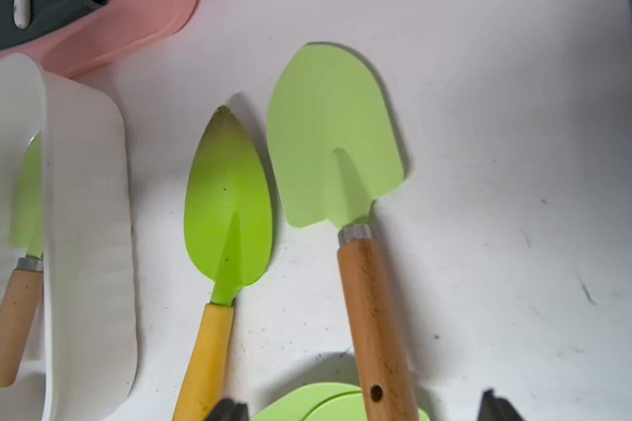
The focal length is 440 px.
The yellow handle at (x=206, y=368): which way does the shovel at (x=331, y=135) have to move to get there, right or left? left
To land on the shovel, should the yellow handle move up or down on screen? up
